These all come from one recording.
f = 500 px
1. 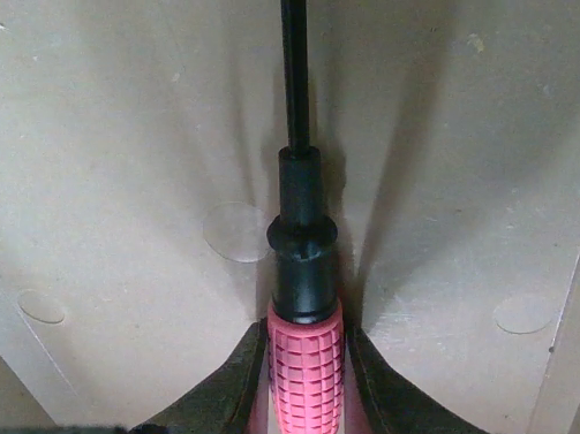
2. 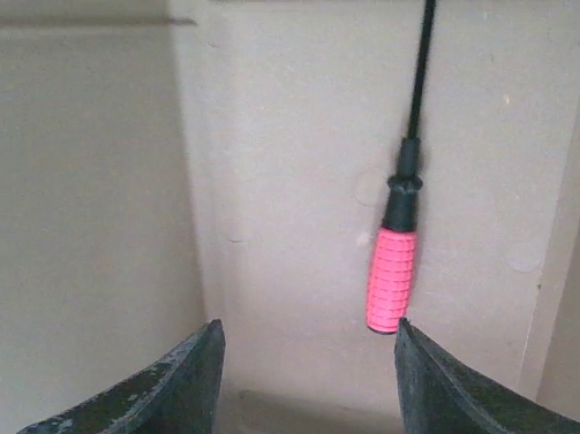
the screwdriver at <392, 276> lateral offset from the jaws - 4 cm right
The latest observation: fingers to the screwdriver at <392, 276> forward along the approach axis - 7 cm
